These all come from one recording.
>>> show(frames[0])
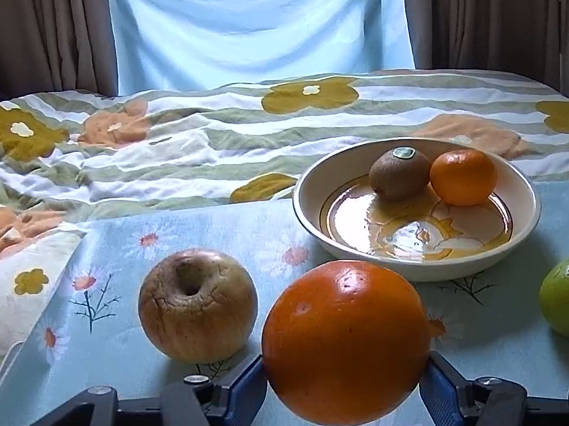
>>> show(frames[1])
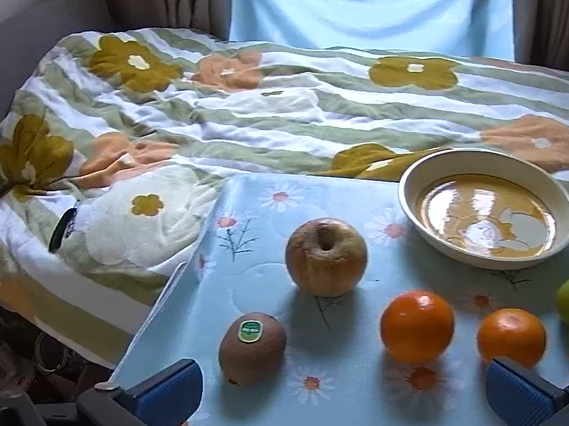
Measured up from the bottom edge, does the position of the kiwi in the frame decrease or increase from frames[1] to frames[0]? increase
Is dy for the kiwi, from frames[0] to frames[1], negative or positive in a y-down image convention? positive
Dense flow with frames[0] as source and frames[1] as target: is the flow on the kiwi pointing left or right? left
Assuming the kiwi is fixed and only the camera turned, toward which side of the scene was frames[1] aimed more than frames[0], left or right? right
